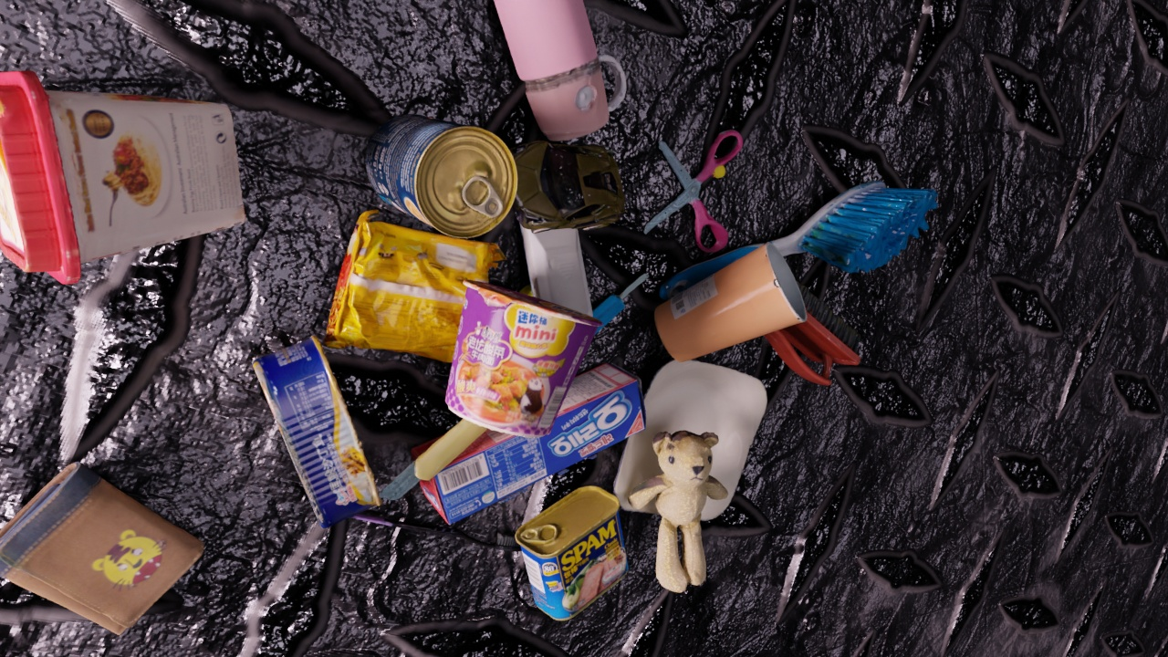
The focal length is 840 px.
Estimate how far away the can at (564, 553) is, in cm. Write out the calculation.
Edge pixels: (529, 583), (620, 524)
True size ≈ 10.3 cm
Size in the image = √((620 − 529)² + (583 − 524)²) = 108 px
Distance from the camera = focal length × true size / size in the image = 840 × 10.3 / 108 = 80.1 cm
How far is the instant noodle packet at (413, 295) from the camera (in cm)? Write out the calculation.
Edge pixels: (358, 218), (503, 258)
True size ≈ 11.9 cm
Size in the image = √((503 − 358)² + (258 − 218)²) = 150 px
Distance from the camera = focal length × true size / size in the image = 840 × 11.9 / 150 = 66.6 cm
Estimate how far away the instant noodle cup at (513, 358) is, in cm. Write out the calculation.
Edge pixels: (463, 283), (599, 325)
True size ≈ 10.9 cm
Size in the image = √((599 − 463)² + (325 − 283)²) = 142 px
Distance from the camera = focal length × true size / size in the image = 840 × 10.9 / 142 = 64.5 cm
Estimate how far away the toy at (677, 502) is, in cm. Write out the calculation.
Edge pixels: (710, 432), (667, 590)
True size ≈ 15.8 cm
Size in the image = √((710 − 667)² + (590 − 432)²) = 164 px
Distance from the camera = focal length × true size / size in the image = 840 × 15.8 / 164 = 80.9 cm
